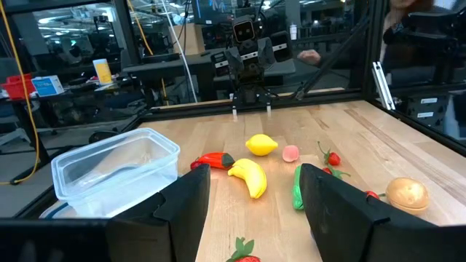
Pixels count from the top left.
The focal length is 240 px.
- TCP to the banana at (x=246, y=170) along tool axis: 24.6 centimeters
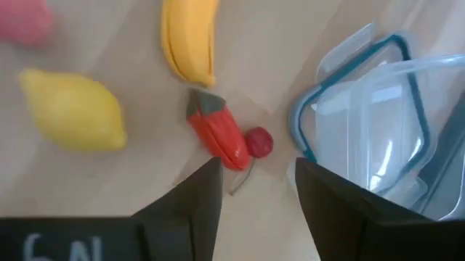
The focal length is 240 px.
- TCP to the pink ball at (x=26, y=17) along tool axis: 4.0 centimeters
